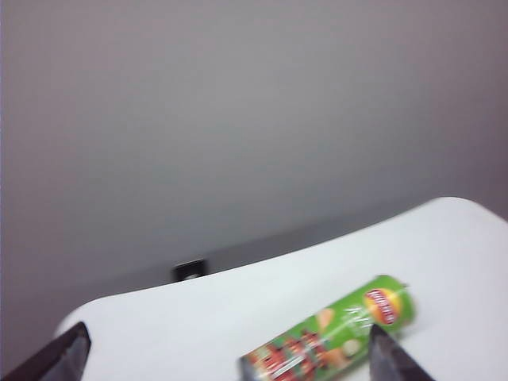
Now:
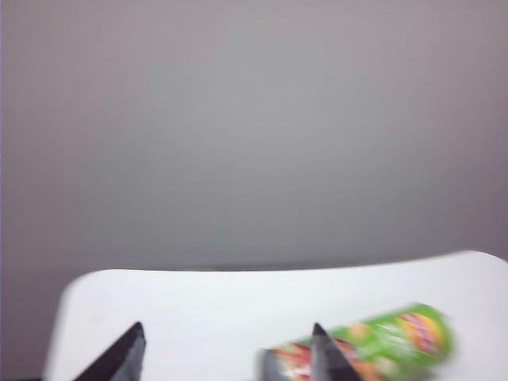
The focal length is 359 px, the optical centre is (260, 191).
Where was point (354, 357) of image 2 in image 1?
[321, 346]
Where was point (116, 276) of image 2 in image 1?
[104, 303]
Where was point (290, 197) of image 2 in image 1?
[263, 175]
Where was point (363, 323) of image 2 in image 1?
[331, 309]
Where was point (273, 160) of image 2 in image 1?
[239, 145]
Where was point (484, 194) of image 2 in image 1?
[452, 130]
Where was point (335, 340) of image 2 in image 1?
[304, 334]
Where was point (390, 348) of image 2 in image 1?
[354, 329]
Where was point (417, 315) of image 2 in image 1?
[378, 289]
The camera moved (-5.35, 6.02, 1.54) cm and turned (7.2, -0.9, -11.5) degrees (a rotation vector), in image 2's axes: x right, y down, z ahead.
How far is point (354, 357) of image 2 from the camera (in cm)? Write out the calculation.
Match in image 1: (321, 346)
Lens distortion: small
Corrected for the turn = (321, 346) rotated by (-7.2, 0.9, 11.5) degrees = (292, 414)
Shift in x = 292 - 354 = -62 px
Pixels from centre = 292 - 260 = 32 px
Depth = (focal length × move right - pixels from centre × move ahead) / shift = (359 × (-5.35) - 32 × 1.54) / (-62) = (-1920.65 - 49.28) / (-62) = -1969.93 / (-62) = 31.8 cm
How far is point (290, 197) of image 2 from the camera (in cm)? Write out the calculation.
Match in image 1: (263, 175)
Lens distortion: small
Corrected for the turn = (263, 175) rotated by (-7.2, 0.9, 11.5) degrees = (267, 221)
Shift in y = 221 - 197 = 24 px
Pixels from centre = 221 - 191 = 30 px
Depth = (focal length × move down - pixels from centre × move ahead) / shift = (359 × 6.02 - 30 × 1.54) / 24 = (2161.18 - 46.2) / 24 = 2114.98 / 24 = 88.1 cm
